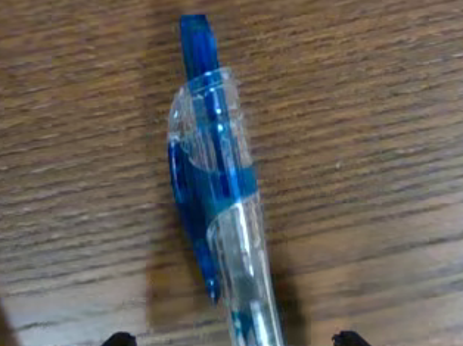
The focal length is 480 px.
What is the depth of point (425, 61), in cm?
9.0
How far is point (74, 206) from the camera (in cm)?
9.9
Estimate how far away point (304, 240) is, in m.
0.099
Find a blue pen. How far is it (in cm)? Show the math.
Pixel: (208, 153)
Edges: (191, 243), (262, 229)
Apparent size = sqrt((262 - 191)^2 + (243 - 229)^2) = 72 px
Physical size ≈ 1.4 cm
Depth = focal length * physical size / apparent size = 480 * 1.4 / 72 = 9.3 cm
